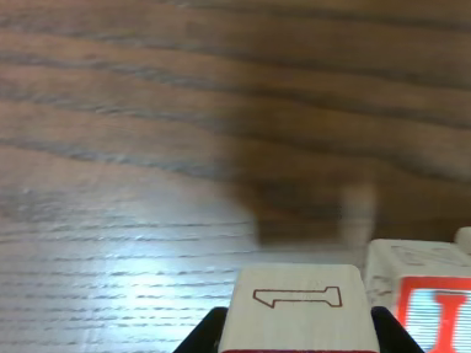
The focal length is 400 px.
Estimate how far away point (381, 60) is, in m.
0.122
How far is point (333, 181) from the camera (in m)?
0.128
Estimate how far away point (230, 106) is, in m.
0.121
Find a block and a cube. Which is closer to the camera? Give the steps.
Block: at (299, 351), depth ≈ 7.1 cm
Cube: at (435, 287), depth ≈ 10.5 cm
Compare the depths: 7.1 < 10.5
Closer: block
